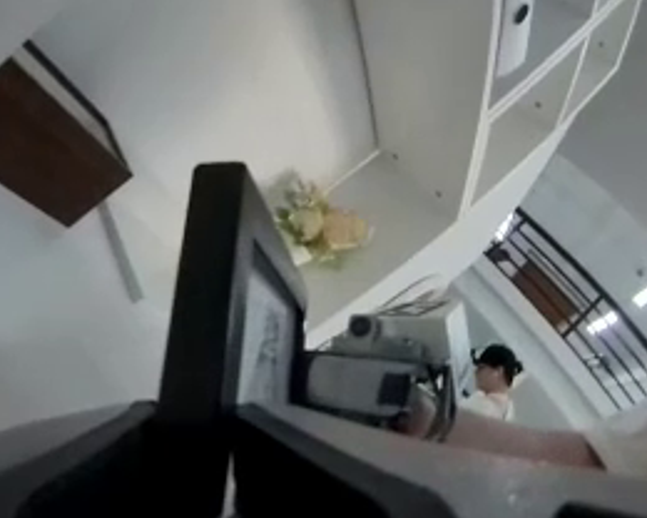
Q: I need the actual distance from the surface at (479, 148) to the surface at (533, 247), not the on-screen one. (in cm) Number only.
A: 494
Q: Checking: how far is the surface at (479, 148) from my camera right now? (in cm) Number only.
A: 58
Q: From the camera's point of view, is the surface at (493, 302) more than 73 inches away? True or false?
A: true
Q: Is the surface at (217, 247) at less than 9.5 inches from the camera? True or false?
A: true
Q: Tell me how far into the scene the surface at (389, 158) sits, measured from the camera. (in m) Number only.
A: 0.86
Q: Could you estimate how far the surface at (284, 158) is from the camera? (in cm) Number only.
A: 70
